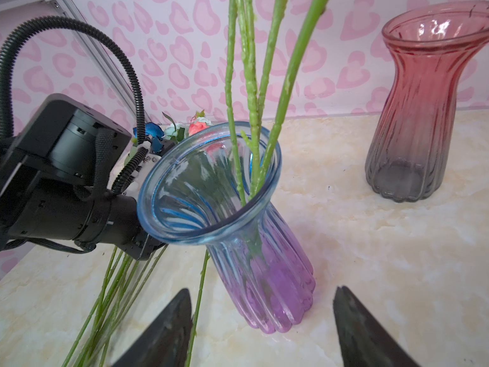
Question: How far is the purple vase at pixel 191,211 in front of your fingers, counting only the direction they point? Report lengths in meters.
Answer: about 0.080m

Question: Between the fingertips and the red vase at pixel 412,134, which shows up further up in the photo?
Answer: the red vase at pixel 412,134

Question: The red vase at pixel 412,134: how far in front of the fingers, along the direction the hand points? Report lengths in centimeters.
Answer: about 19.3cm

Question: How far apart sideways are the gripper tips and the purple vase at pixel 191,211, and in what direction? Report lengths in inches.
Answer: 2.2in to the left

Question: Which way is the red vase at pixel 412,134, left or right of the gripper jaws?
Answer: right

